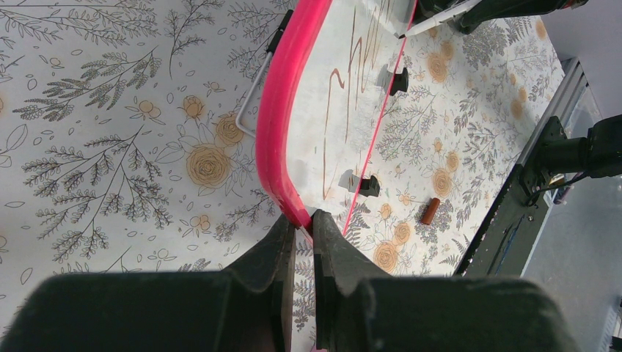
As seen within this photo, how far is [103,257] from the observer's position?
0.799 ft

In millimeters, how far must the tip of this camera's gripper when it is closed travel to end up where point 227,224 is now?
165

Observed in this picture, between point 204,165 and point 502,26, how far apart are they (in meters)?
0.59

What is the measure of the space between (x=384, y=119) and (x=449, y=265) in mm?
231

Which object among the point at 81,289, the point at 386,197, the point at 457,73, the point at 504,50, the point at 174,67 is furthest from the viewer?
the point at 504,50

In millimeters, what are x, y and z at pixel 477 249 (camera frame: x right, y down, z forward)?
(255, 109, 485)

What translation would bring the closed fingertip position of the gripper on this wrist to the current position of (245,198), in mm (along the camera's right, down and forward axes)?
(-63, 0, 155)

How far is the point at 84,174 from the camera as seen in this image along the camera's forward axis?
241 mm

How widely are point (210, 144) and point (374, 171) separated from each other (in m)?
0.20

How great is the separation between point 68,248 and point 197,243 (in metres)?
0.09

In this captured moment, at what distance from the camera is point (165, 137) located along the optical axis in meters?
0.27

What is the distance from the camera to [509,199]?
53.7cm

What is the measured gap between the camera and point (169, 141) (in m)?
0.27

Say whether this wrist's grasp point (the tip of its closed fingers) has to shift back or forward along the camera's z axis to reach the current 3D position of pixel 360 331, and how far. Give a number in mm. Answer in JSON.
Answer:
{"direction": "back", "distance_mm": 118}

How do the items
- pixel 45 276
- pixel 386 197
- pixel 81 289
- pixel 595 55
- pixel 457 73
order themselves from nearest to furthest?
pixel 81 289
pixel 45 276
pixel 386 197
pixel 457 73
pixel 595 55

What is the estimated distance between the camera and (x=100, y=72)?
0.823ft

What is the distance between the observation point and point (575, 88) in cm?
71.2

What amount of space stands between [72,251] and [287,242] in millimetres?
220

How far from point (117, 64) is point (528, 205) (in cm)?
64.5

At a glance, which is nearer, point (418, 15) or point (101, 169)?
point (101, 169)

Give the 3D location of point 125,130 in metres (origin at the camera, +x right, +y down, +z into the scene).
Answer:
(-0.154, -0.040, 0.257)

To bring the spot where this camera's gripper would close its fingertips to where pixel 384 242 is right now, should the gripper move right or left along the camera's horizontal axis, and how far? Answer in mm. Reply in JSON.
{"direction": "right", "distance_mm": 92}

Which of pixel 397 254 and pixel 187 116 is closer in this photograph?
pixel 187 116

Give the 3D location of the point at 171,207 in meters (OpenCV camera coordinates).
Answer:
(-0.122, 0.025, 0.271)

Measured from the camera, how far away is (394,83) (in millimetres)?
387

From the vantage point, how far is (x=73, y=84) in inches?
9.51
